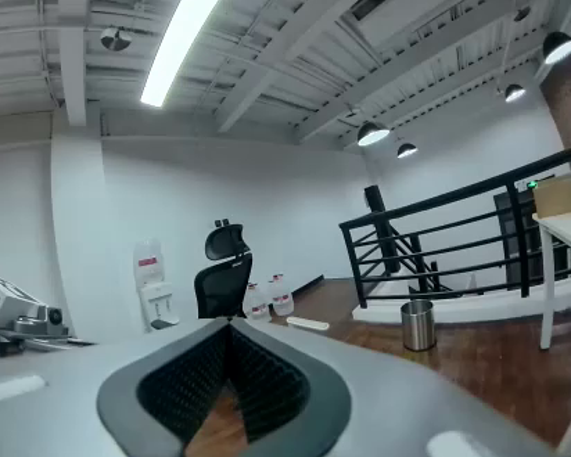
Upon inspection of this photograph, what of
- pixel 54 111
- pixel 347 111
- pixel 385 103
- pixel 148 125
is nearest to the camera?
pixel 54 111

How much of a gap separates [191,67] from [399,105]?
4.68 metres

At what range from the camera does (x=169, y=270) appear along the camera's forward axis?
2.12m

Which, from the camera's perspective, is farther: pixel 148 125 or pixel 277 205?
pixel 277 205

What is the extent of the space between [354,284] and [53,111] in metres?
4.61

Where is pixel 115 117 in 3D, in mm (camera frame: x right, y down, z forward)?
(-1991, -1373, 1791)

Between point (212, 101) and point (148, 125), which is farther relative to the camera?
point (212, 101)

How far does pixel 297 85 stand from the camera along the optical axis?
2.81 meters

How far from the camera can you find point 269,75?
197.9 cm

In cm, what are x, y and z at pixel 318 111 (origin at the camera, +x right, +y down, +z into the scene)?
(69.6, -220.3, 373.4)

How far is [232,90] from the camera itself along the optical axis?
2.37 metres

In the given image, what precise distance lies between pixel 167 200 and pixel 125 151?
0.79 metres

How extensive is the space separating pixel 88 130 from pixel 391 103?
5.65 metres

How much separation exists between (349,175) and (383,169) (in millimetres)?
1943

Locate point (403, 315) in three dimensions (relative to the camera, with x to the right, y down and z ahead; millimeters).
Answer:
(874, 619, 1447)

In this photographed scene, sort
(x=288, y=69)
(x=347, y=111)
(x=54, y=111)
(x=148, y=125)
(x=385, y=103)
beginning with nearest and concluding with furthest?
(x=54, y=111), (x=148, y=125), (x=288, y=69), (x=347, y=111), (x=385, y=103)

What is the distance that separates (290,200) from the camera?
3691 millimetres

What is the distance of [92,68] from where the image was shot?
3.732ft

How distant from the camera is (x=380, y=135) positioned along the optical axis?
3.10 metres

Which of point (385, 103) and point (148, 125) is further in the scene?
point (385, 103)

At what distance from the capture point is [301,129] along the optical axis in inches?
160.97

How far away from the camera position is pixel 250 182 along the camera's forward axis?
123.14 inches

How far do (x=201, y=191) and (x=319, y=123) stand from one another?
2.64 m
